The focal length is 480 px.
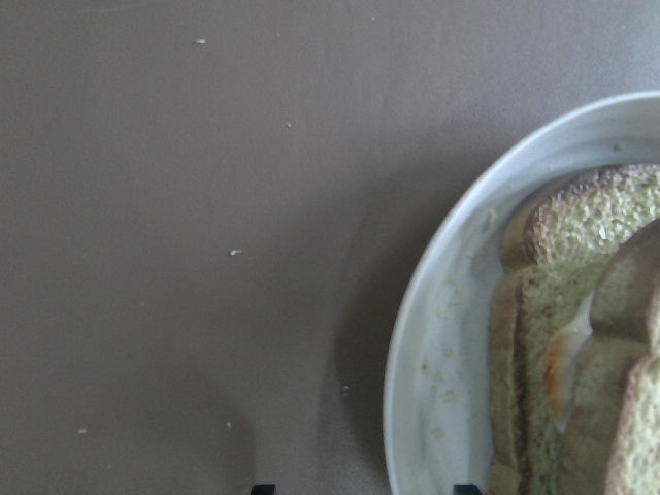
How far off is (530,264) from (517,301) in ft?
0.041

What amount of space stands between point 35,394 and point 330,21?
14.8cm

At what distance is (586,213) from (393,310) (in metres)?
0.069

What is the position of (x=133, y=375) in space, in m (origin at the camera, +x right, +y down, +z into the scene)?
(-0.061, 0.039, 0.149)

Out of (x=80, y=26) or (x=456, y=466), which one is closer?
(x=80, y=26)

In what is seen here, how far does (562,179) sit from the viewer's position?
0.158m

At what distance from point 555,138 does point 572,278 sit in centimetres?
5.1

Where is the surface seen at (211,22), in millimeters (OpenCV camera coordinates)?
(-37, -71, 149)

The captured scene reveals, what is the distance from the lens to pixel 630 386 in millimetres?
116

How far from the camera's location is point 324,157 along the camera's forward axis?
158 millimetres

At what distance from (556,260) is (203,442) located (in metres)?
0.127

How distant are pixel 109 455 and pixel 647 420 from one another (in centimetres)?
15.2

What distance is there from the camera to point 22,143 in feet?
0.460

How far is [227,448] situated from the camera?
15.6 cm

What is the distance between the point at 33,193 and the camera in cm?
14.1

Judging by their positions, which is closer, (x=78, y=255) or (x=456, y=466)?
(x=78, y=255)

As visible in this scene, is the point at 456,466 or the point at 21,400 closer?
the point at 21,400

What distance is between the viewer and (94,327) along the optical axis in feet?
0.480

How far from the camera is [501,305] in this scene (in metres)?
0.158

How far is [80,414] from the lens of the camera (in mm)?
147

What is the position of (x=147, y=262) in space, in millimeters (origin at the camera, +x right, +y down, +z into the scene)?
(-56, 4, 149)
